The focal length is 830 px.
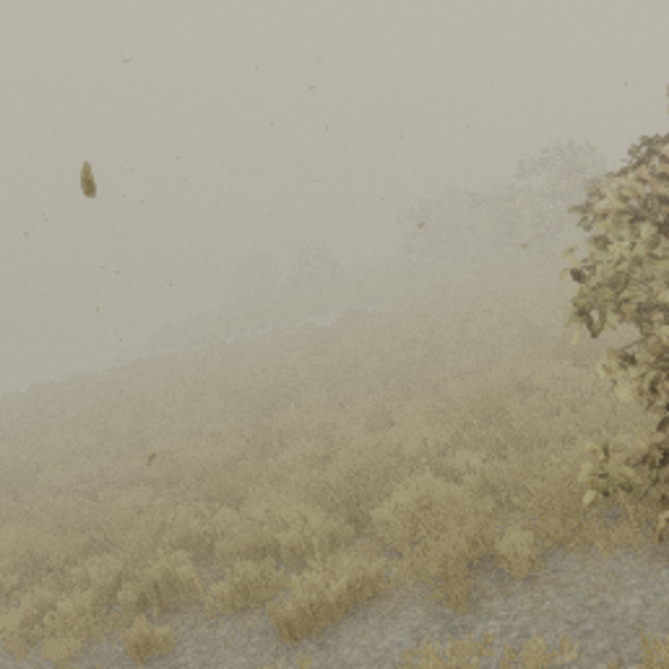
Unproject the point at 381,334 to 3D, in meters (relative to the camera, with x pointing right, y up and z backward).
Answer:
(1.19, 0.12, -19.62)

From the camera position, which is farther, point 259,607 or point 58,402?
point 58,402

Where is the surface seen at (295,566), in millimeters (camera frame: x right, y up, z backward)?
(-287, -2084, -8549)

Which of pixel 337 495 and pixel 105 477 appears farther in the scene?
pixel 105 477

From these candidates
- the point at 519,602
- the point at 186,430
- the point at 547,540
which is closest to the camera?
the point at 519,602

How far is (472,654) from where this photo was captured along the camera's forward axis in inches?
235

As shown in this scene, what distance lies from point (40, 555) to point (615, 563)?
684cm

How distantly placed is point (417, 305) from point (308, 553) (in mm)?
13577

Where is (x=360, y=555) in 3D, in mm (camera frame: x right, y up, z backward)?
(314, -1954, -8270)

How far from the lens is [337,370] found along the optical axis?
15888 mm

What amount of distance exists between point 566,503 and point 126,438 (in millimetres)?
10585

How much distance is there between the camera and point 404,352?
16.1m

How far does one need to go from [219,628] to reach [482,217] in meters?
21.7

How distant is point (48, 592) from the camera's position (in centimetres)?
916

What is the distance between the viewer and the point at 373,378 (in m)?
14.8

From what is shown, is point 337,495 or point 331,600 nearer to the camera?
point 331,600

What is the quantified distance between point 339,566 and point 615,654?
262 cm

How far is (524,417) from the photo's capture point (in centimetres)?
949

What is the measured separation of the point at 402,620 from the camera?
22.1 ft

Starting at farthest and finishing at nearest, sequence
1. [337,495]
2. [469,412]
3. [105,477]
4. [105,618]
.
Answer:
[105,477]
[469,412]
[337,495]
[105,618]
